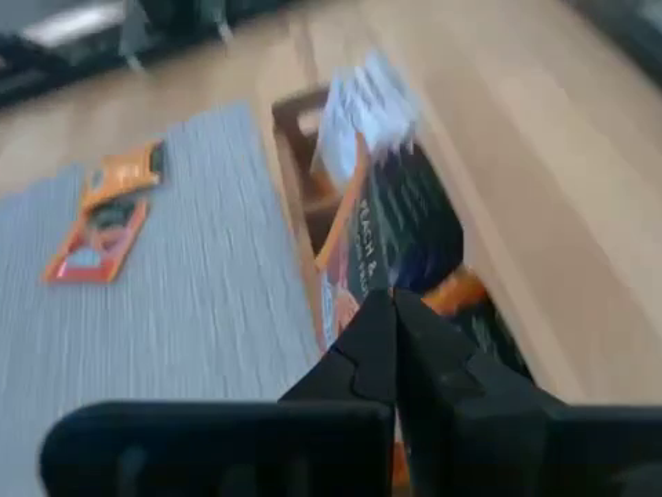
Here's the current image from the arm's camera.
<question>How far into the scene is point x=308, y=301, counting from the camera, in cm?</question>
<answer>About 28.5 cm.</answer>
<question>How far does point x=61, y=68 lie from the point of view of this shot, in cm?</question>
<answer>I'd estimate 51.3 cm.</answer>
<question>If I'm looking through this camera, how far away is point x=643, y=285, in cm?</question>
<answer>Somewhere near 23.7 cm.</answer>
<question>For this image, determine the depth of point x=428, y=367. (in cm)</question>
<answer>Roughly 7.0 cm from the viewpoint.</answer>
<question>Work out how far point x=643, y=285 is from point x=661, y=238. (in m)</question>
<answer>0.034 m or so.</answer>
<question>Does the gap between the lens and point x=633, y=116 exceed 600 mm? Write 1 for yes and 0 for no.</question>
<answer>0</answer>
